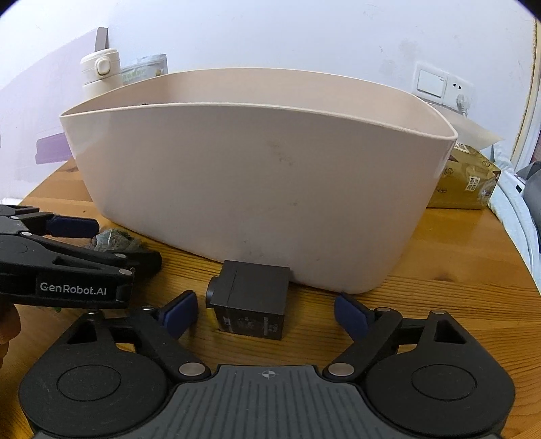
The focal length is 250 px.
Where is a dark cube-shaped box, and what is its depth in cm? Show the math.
Location: (249, 301)
Opposite edges: (207, 293), (285, 304)
Apparent size = √((285 − 207)² + (304 − 293)²) = 79 px
Physical size ≈ 4.2 cm
Distance = focal length × physical size ÷ apparent size = 250 × 4.2 ÷ 79 = 13.3 cm
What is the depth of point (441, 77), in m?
0.389
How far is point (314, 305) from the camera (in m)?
0.157
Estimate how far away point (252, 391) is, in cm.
5.0
